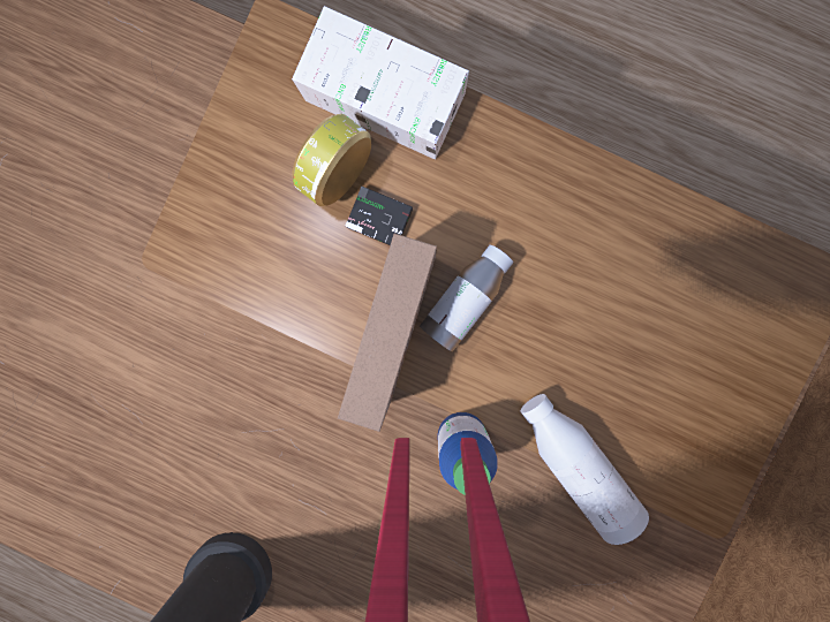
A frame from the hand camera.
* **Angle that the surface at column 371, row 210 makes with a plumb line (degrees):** 90
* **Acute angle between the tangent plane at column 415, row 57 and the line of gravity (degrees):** 90
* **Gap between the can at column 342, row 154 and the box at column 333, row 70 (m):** 0.010
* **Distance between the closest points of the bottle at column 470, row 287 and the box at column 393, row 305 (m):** 0.005
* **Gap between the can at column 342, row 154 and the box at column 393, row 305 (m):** 0.081
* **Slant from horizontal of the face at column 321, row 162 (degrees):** 16
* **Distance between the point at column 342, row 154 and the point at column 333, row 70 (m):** 0.097
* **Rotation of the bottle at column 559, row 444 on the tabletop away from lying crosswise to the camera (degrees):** 53
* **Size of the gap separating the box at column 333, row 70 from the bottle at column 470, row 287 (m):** 0.108
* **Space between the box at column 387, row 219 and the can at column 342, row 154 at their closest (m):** 0.011
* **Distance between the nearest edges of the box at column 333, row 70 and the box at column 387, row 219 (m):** 0.057
